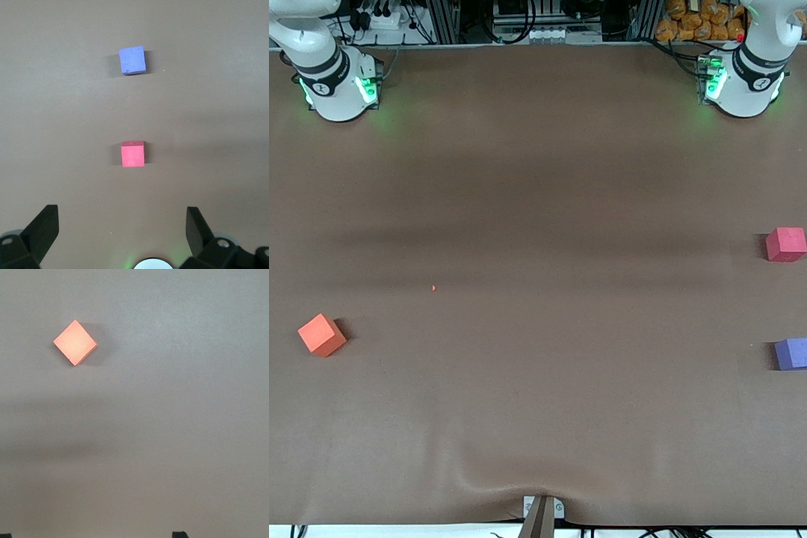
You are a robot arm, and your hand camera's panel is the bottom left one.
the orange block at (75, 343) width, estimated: 7 centimetres.
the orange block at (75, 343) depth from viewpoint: 53 centimetres.
